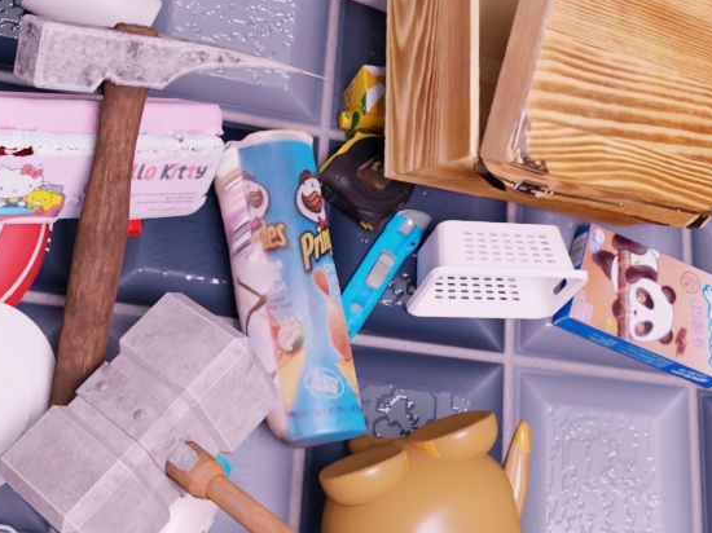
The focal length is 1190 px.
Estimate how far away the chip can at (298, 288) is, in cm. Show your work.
Edge pixels: (258, 131), (314, 445)
True span parallel to the image plane ≈ 23.4 cm
Span in the image = √((314 − 258)² + (445 − 131)²) = 319 px
Distance = focal length × true span / span in the image = 1190 × 23.4 / 319 = 87.3 cm
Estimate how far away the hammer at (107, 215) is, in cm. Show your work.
Edge pixels: (296, 68), (50, 404)
True span parallel to the image plane ≈ 28.7 cm
Span in the image = √((296 − 50)² + (404 − 68)²) = 416 px
Distance = focal length × true span / span in the image = 1190 × 28.7 / 416 = 82.1 cm
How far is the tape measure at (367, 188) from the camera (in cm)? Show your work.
Edge pixels: (340, 147), (401, 208)
True span parallel to the image plane ≈ 6.9 cm
Span in the image = √((401 − 340)² + (208 − 147)²) = 86 px
Distance = focal length × true span / span in the image = 1190 × 6.9 / 86 = 95.5 cm
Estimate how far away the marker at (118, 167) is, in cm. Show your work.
Edge pixels: (133, 86), (107, 250)
True span parallel to the image plane ≈ 12.6 cm
Span in the image = √((133 − 107)² + (250 − 86)²) = 166 px
Distance = focal length × true span / span in the image = 1190 × 12.6 / 166 = 90.3 cm
